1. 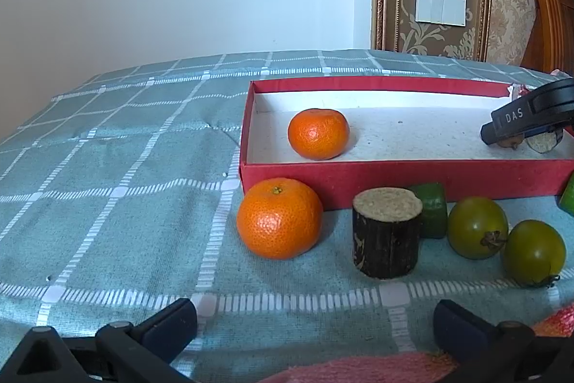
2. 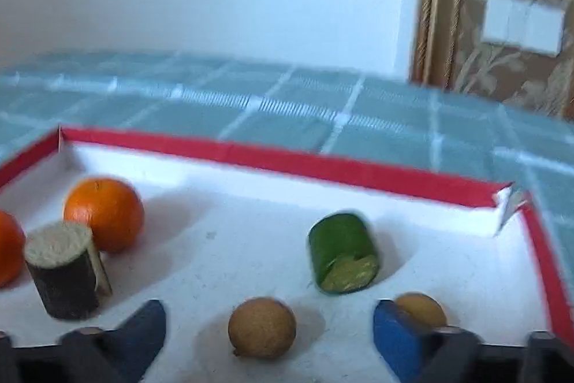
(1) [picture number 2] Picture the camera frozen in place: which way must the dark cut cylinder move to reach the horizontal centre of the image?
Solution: right
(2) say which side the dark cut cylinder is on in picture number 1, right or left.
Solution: right
